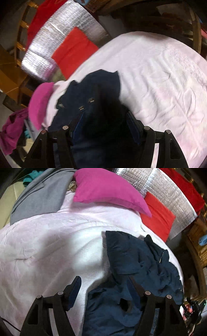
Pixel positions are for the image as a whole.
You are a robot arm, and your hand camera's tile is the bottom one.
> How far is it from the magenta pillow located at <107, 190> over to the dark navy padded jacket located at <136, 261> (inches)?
The distance is about 9.6 in.
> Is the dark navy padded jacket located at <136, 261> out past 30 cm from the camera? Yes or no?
No.
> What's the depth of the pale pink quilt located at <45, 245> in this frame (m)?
0.160 m or so.
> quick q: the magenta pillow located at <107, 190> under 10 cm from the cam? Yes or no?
No.
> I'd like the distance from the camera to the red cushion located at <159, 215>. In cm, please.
50.7 cm.
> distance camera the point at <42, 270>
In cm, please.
The camera is 13.0 cm from the point at <42, 270>.
